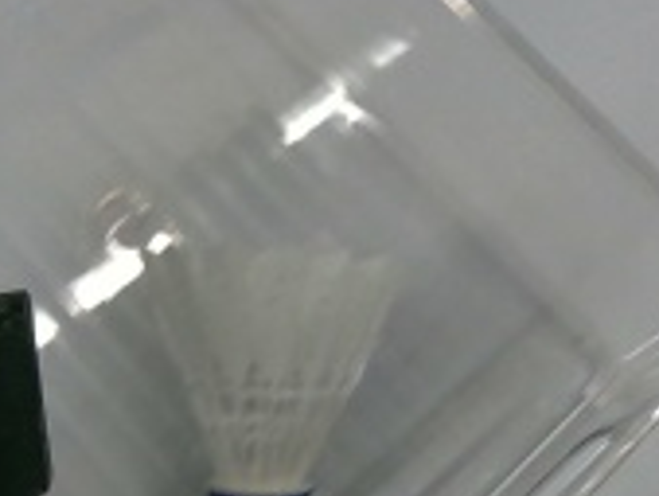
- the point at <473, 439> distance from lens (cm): 23
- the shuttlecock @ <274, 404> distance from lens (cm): 20
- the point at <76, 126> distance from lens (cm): 25
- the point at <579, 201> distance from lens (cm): 25
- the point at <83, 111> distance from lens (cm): 25
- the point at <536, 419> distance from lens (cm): 23
